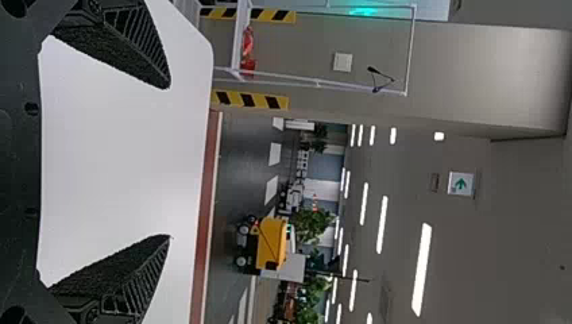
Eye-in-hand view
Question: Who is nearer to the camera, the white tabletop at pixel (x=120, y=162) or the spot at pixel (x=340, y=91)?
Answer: The white tabletop at pixel (x=120, y=162), it seems.

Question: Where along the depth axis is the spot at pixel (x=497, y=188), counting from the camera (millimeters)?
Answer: I'd say 2596 millimeters.

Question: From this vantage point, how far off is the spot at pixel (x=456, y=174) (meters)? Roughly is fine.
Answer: The depth is 2.92 meters.

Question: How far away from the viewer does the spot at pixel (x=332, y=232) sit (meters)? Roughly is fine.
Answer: 10.58 meters or so.

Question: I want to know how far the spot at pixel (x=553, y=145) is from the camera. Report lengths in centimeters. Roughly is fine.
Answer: Roughly 204 centimeters.

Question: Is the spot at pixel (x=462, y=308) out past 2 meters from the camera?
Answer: Yes

